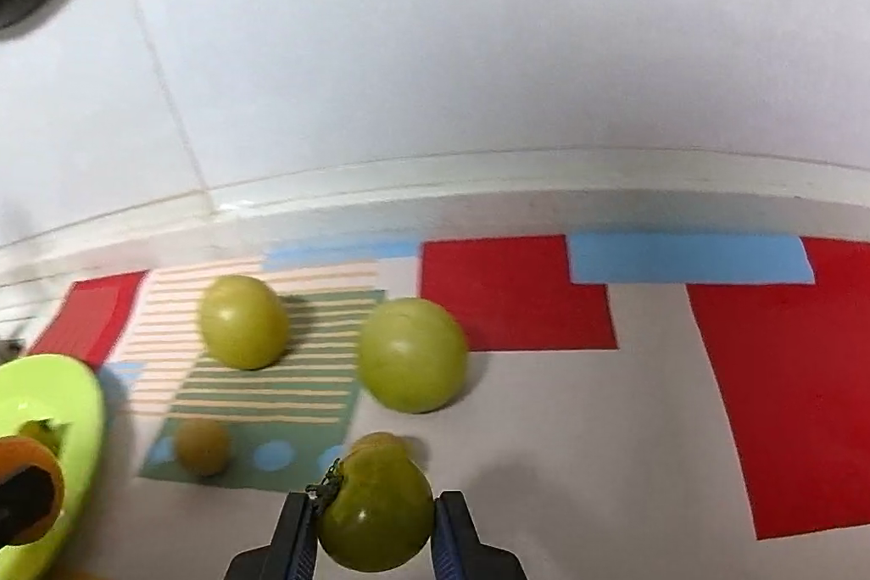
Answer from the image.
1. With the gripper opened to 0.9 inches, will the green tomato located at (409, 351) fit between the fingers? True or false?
false
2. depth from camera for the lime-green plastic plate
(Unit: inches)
about 11.3 inches
